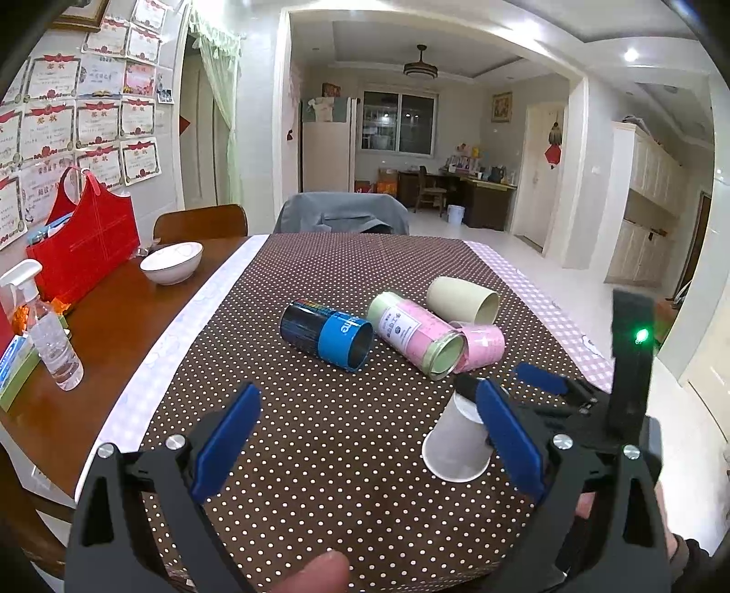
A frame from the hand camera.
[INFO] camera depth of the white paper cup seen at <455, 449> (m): 0.209
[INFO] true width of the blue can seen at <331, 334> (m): 0.060
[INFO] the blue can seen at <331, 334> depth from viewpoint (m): 0.324
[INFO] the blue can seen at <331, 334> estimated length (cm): 12.2
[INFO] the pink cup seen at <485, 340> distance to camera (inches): 12.9
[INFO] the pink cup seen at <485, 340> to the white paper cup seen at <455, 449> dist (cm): 15.9
